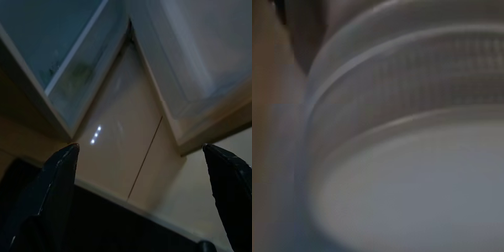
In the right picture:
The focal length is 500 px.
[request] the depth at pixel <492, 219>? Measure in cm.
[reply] about 6.6cm
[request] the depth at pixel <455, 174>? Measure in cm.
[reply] about 5.7cm
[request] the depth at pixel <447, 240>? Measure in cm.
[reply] about 6.9cm
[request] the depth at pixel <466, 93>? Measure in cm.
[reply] about 5.1cm
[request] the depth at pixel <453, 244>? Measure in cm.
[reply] about 7.0cm
